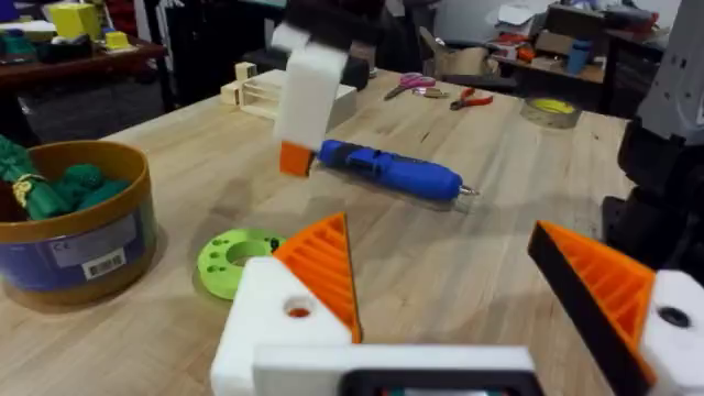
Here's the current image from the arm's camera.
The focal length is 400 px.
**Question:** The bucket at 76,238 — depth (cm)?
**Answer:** 30.4 cm.

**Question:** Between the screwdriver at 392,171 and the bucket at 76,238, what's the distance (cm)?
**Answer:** 34.7 cm.

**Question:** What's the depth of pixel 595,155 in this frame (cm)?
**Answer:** 67.3 cm.

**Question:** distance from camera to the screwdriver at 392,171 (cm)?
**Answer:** 52.0 cm.

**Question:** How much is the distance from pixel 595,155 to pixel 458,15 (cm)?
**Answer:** 187.8 cm.

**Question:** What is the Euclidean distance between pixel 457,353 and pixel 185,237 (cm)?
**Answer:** 39.1 cm.

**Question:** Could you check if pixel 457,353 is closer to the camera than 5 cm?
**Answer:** No.

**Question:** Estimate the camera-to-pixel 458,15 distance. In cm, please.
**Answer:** 226.5 cm.

